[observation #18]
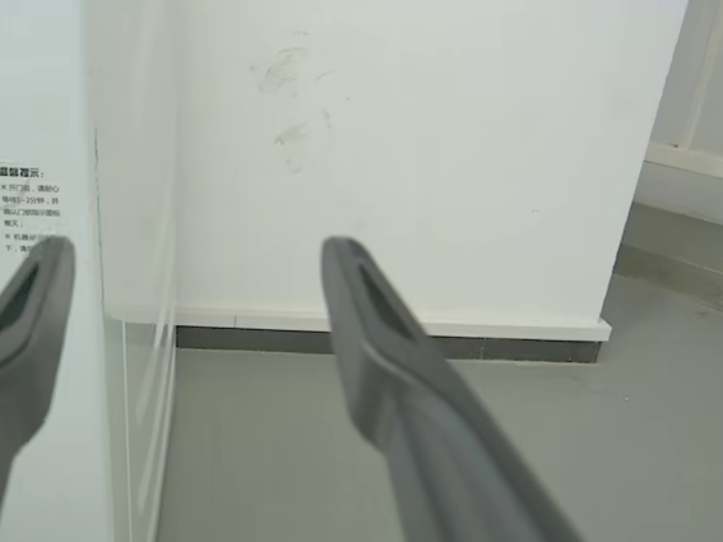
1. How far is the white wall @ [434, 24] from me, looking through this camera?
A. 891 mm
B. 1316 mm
A
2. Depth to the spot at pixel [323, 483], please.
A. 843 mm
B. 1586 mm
A
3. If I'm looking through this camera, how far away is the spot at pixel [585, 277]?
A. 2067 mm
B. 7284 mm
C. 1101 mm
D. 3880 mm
C
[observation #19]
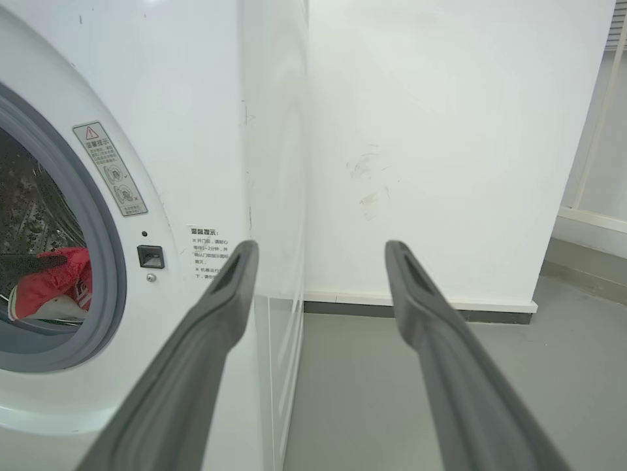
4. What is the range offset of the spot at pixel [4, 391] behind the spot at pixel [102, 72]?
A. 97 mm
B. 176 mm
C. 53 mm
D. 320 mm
B
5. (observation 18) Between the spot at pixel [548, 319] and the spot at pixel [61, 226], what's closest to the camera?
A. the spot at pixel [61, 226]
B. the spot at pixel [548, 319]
A
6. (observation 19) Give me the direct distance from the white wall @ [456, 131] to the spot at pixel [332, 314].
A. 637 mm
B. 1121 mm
A
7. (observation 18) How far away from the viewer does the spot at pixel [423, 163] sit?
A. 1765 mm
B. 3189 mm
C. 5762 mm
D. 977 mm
D
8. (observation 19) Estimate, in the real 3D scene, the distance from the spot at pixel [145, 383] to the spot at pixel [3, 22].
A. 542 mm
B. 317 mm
B
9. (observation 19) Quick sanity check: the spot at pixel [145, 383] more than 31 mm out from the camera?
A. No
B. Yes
B
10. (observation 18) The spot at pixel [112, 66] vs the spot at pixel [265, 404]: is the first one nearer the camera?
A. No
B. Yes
B
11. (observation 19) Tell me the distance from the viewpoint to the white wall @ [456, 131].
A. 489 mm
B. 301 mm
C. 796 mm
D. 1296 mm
C
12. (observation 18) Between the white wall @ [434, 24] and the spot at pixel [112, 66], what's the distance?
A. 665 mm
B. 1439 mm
A
